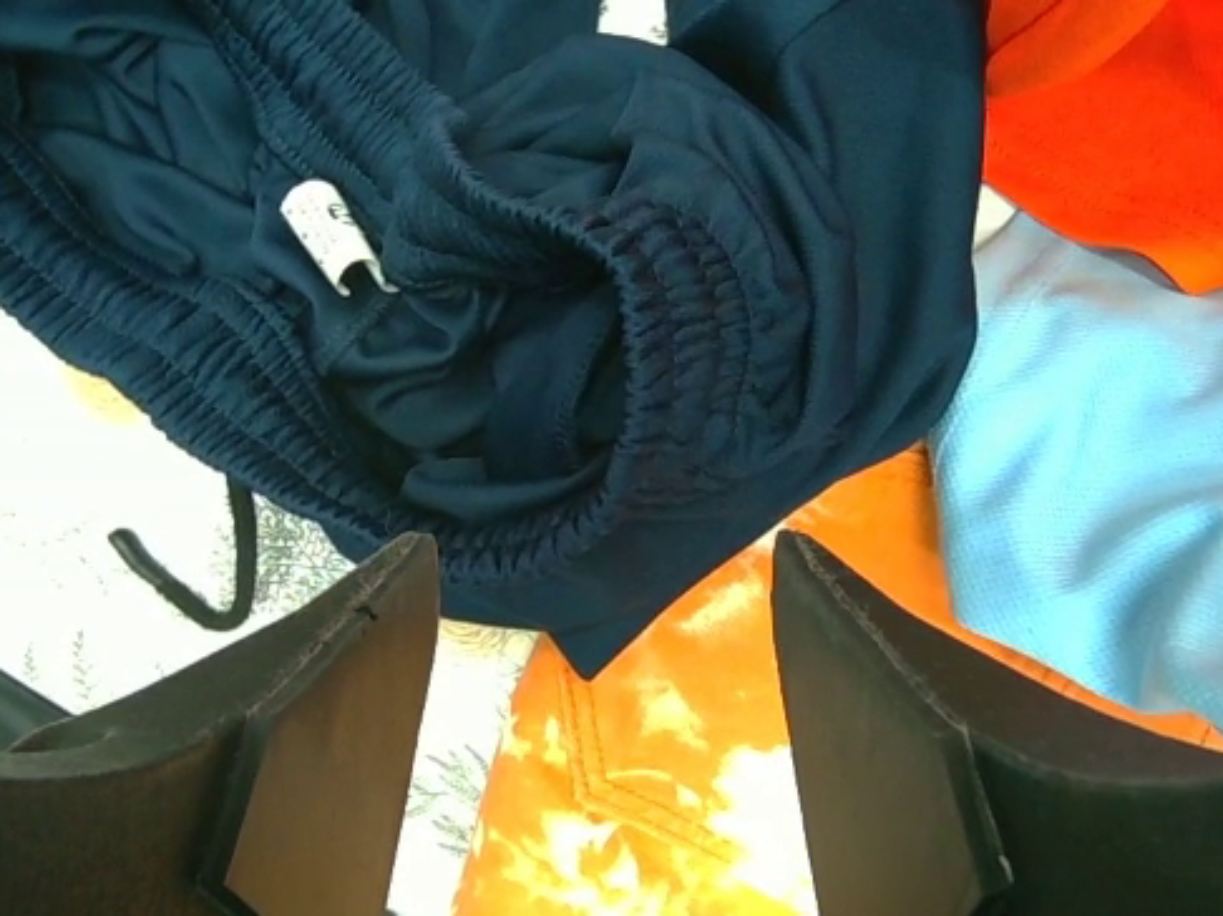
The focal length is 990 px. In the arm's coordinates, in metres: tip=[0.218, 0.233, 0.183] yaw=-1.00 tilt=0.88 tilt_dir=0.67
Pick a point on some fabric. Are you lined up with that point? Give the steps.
Fabric: pixel (625, 240)
Where the gripper would land if lowered vertically: (641, 520)
Error right in the picture: about -0.001 m
Error up in the picture: about 0.055 m
Picture right, in the arm's axes = (cos(yaw), sin(yaw)) = (cos(-1.00), sin(-1.00)) = (0.540, -0.841)
Picture up, in the arm's axes = (-sin(yaw), cos(yaw)) = (0.841, 0.540)
Move = error right * picture right + error up * picture up = -0.001 * (0.540, -0.841) + 0.055 * (0.841, 0.540) = (0.046, 0.031) m
Goal = tip + move = (0.218, 0.233) + (0.046, 0.031) = (0.264, 0.264) m
Length of the move = sqrt(0.046^2 + 0.031^2) = 0.055 m
Lined up (within 0.02 m)? 0.055 >= 0.02, so no
